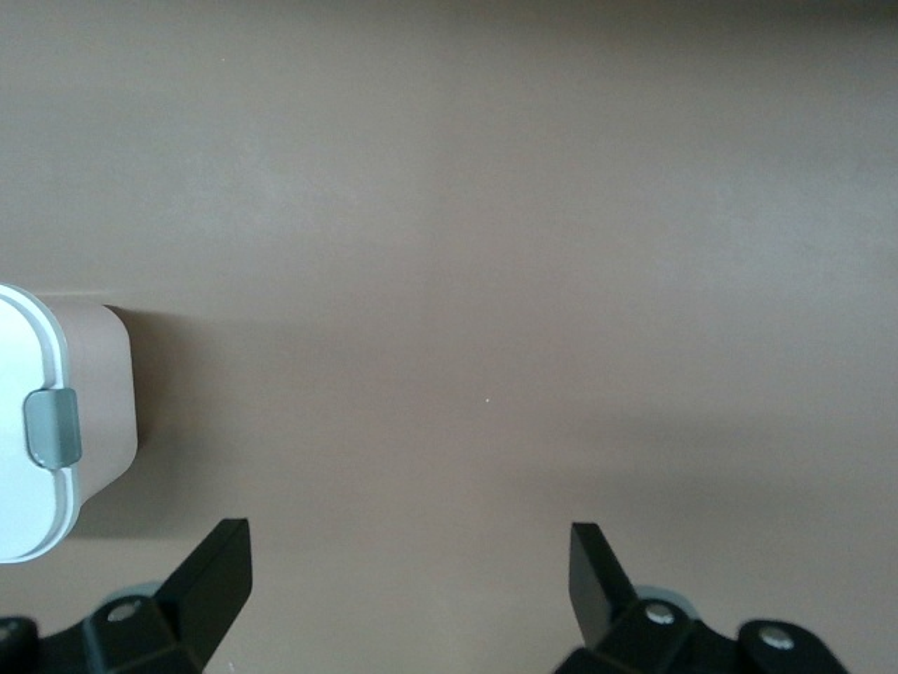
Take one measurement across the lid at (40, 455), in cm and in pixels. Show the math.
Physical size ≈ 21.2 cm
Endpoints: (40, 304), (40, 553)
Apparent size = 553 - 304 = 249 px
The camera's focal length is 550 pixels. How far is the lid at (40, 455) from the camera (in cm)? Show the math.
Depth = focal length * physical size / apparent size = 550 * 21.2 / 249 = 46.8 cm
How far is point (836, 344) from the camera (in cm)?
57.4
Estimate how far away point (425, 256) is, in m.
0.571
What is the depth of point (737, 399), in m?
0.582
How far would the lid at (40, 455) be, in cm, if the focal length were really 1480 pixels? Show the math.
Depth = focal length * physical size / apparent size = 1480 * 21.2 / 249 = 126.0 cm
